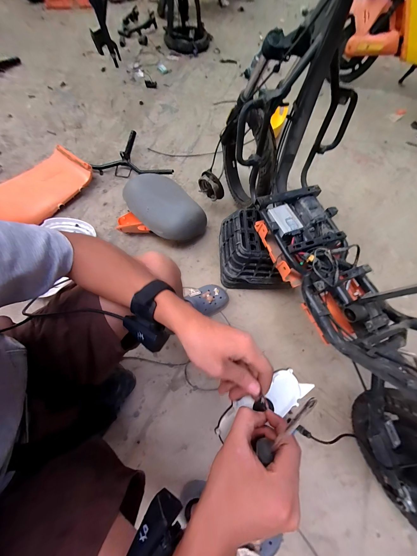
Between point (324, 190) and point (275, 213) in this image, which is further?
point (324, 190)

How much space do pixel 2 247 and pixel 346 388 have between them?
3.116 ft

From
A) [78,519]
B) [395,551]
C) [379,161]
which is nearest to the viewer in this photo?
[78,519]

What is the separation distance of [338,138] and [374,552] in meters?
1.159

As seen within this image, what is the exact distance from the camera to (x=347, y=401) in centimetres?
69.6

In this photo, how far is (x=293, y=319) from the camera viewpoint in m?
0.804

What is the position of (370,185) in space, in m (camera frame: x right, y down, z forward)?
(0.876, -0.503, 1.128)

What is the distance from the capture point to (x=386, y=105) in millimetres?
1402

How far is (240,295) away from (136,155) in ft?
2.880

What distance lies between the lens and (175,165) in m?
1.079

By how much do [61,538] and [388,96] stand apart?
246.9 cm

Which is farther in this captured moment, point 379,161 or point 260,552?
point 379,161

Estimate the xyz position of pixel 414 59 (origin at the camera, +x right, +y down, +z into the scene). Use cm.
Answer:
(137.0, -145.2, 138.7)

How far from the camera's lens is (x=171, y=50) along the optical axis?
133.7 centimetres

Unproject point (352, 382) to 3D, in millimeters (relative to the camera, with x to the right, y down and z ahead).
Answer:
(503, 367, 729)

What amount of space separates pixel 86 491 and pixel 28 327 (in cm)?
27.6

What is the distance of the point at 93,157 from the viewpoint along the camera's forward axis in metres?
0.988

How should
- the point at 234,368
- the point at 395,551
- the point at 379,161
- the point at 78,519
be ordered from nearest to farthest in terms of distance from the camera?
the point at 234,368
the point at 78,519
the point at 395,551
the point at 379,161

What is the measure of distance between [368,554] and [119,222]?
129.5 cm

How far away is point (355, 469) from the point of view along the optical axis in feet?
2.065

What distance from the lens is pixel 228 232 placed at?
73.8cm

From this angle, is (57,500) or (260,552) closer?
(57,500)

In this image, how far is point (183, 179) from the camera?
3.492 ft
